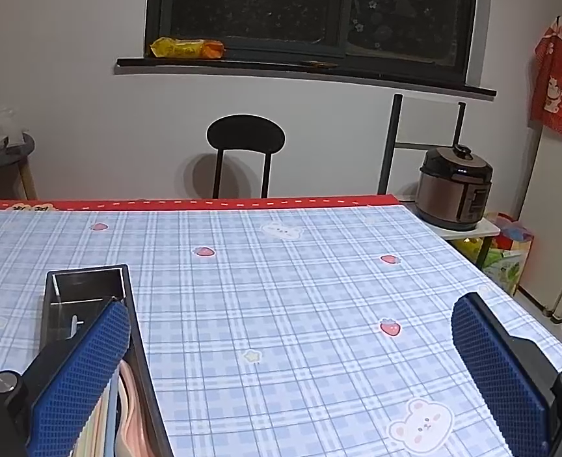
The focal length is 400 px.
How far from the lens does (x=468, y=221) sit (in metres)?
1.351

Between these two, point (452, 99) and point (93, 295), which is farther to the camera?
point (452, 99)

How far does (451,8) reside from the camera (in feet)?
4.908

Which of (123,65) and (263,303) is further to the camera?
(123,65)

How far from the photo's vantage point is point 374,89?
1.451m

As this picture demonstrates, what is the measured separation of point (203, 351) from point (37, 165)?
4.013 ft

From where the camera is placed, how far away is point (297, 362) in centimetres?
38.3

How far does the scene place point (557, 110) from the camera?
142.8cm

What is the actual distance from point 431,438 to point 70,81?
4.540 feet

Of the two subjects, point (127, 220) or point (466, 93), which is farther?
point (466, 93)

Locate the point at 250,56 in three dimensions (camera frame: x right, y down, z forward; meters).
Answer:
(-0.110, -0.608, 1.335)

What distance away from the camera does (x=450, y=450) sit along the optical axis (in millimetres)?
284

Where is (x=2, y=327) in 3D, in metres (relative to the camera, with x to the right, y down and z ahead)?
(-0.305, 0.119, 0.356)

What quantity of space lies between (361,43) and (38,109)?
1275 millimetres

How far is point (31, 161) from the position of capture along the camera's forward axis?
1.230m

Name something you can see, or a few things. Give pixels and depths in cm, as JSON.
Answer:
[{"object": "black chair", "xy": [245, 141], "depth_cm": 122.4}]

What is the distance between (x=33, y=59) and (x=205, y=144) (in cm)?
70.3

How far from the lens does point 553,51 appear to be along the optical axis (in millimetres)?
1398
